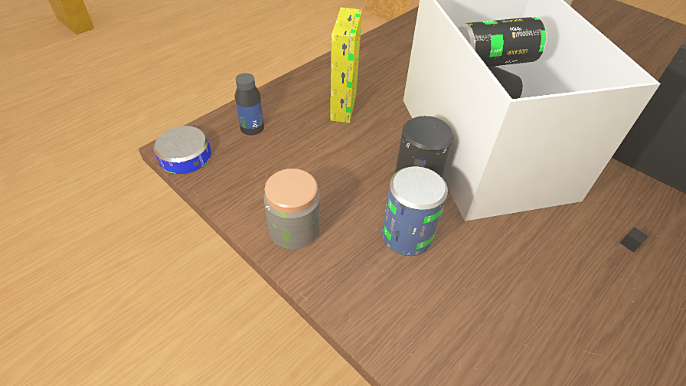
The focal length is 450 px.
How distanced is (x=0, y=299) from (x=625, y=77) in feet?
5.462

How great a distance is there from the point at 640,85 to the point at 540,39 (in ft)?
0.543

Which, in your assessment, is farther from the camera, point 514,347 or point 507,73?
point 507,73

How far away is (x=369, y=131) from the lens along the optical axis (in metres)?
0.804

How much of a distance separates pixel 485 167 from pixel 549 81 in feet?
0.853

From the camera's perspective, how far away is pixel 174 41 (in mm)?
2342

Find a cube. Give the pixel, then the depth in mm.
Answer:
(634,239), 636 mm

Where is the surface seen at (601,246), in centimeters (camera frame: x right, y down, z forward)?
(37.6, 7.7, 65.3)

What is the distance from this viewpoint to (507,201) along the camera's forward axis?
66.1cm

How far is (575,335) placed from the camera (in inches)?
22.03

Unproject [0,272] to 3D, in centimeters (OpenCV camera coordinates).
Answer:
(-107.9, 25.0, 141.4)

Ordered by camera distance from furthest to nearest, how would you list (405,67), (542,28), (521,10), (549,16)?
1. (405,67)
2. (521,10)
3. (549,16)
4. (542,28)

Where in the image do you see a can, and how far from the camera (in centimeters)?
(413, 210), 55.2 centimeters

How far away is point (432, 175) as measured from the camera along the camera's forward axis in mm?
582

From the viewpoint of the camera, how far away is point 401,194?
0.558 metres

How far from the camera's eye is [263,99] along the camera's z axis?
85.6cm

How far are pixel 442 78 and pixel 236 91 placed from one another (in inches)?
12.93

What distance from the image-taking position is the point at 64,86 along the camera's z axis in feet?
6.745

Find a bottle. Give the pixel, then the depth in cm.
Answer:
(249,105), 73.8 cm

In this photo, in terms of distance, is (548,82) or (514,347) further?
(548,82)
